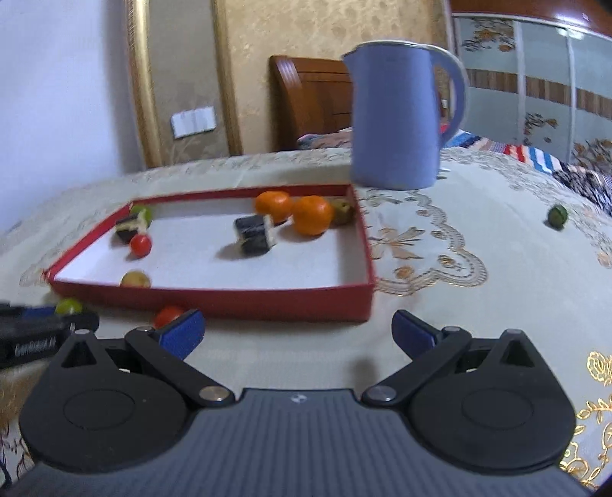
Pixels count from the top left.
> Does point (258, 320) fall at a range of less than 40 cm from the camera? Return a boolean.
True
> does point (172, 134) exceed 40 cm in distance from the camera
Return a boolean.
True
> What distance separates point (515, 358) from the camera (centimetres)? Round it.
6 cm.
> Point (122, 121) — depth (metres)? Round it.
0.87 m.
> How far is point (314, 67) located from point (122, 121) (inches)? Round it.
37 in.
